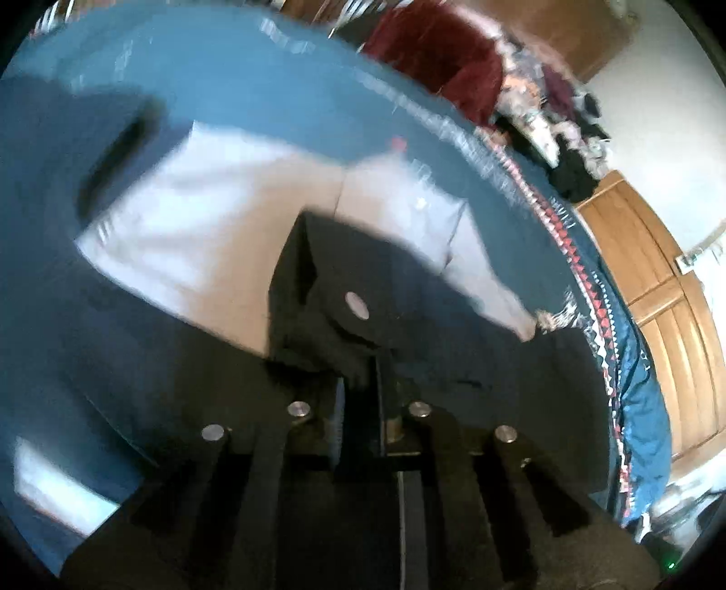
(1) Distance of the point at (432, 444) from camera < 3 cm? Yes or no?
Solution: no
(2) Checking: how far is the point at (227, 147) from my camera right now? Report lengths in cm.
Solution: roughly 14.7 cm
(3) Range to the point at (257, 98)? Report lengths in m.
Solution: roughly 0.188 m
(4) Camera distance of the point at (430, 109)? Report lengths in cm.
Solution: roughly 59.6 cm
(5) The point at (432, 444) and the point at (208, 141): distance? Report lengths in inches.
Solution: roughly 7.6 in
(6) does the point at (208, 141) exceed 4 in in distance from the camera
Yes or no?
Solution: yes
